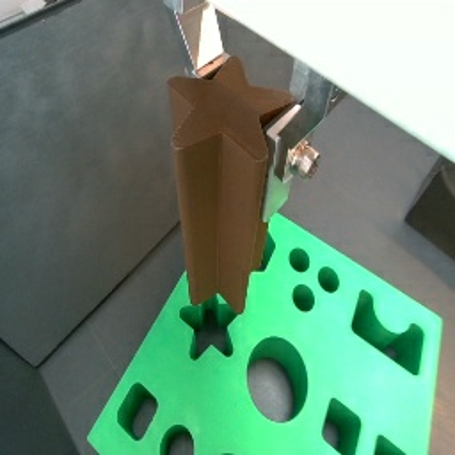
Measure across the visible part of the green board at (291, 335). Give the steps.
Actual size ≈ 26.7 cm
Edges: (148, 335), (439, 335)
Size in pixels = 439 − 148 = 291 px
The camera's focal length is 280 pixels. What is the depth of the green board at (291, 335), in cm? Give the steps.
Depth = focal length × actual size / size in pixels = 280 × 26.7 / 291 = 25.7 cm
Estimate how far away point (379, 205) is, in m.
0.38
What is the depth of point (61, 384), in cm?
27.7
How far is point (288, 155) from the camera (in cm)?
11.3
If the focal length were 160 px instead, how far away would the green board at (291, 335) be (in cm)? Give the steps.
Depth = focal length × actual size / size in pixels = 160 × 26.7 / 291 = 14.7 cm
